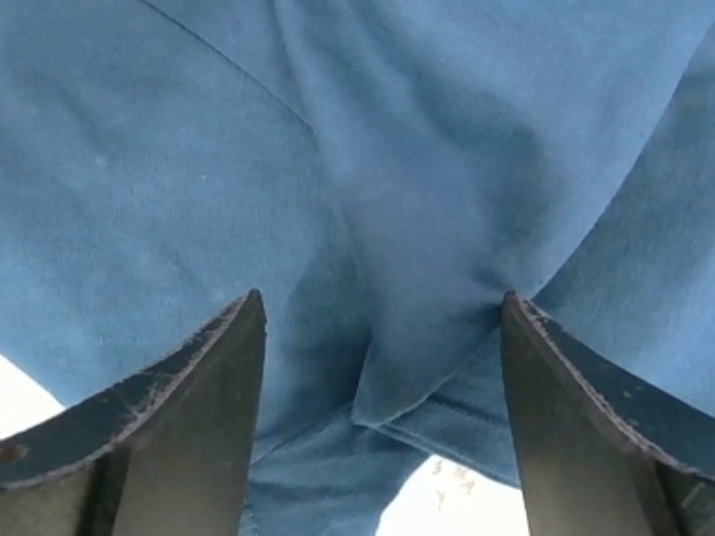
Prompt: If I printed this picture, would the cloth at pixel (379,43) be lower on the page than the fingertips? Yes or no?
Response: No

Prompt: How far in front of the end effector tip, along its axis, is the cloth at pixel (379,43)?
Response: 5.2cm

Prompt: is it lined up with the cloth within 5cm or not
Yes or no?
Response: Yes

